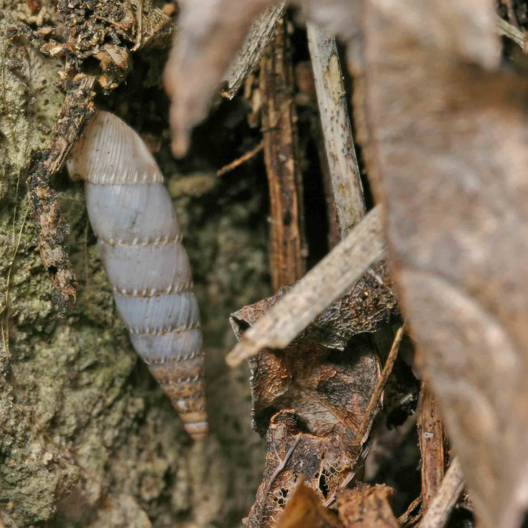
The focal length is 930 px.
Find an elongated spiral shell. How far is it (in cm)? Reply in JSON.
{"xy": [143, 261], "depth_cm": 5.0}
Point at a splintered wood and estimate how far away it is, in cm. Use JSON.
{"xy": [282, 163], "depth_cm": 5.3}
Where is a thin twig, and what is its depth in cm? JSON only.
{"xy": [336, 129], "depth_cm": 4.6}
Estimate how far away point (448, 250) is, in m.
0.032
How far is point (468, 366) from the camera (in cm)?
3.2
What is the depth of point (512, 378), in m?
0.032
